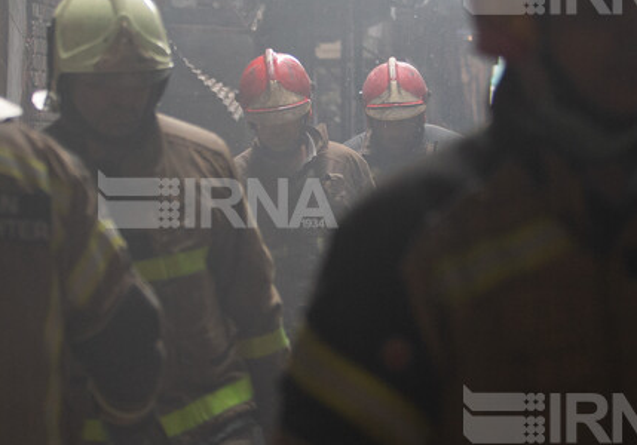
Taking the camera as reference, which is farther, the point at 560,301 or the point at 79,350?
the point at 79,350

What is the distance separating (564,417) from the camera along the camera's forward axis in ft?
5.07

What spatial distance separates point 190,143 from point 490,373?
2460mm

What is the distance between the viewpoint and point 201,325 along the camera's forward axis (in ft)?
12.2

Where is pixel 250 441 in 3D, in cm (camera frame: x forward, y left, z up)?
(379, 21, -67)

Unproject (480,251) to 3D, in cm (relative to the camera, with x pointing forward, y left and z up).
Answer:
(157, -21, -4)

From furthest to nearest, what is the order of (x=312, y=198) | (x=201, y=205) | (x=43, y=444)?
(x=312, y=198) → (x=201, y=205) → (x=43, y=444)

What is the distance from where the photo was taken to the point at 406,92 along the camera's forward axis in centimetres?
764

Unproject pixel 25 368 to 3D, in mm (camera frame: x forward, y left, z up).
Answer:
(2634, 621, -310)

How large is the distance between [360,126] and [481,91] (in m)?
3.89

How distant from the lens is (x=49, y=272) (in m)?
2.70

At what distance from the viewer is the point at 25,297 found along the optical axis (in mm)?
2646

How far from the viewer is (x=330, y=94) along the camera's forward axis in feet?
59.9

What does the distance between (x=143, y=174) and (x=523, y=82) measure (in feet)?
7.34

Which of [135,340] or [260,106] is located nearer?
[135,340]

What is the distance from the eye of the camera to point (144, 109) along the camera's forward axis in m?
3.77

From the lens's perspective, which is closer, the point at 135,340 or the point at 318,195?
the point at 135,340

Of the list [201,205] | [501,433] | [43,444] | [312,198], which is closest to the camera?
[501,433]

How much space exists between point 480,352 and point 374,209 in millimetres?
227

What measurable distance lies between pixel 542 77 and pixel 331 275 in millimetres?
389

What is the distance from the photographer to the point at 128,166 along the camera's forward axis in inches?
148

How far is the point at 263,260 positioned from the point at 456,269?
2.35 meters

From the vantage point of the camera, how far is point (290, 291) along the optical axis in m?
6.34
